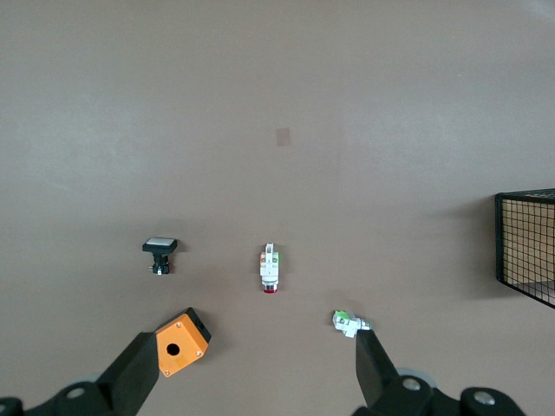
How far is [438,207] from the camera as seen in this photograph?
0.58 metres

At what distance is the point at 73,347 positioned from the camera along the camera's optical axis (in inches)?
24.39

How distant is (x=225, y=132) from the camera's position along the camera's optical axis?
570 millimetres

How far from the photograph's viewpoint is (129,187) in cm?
58.4

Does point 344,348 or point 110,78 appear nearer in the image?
point 110,78

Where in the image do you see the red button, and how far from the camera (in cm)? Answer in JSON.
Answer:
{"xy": [270, 268], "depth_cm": 56.0}

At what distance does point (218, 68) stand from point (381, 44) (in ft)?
0.89

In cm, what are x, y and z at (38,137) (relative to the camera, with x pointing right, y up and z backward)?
(-41.8, 12.9, -57.5)

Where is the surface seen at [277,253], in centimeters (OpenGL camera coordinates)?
(-0.6, -7.1, -57.4)

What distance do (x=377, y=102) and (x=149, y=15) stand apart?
1.328 feet

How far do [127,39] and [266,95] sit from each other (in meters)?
0.25

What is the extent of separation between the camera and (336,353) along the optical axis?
614 mm

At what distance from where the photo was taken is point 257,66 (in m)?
0.56

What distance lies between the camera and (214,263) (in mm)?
598

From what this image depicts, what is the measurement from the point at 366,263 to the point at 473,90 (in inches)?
13.49

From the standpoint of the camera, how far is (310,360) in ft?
2.02
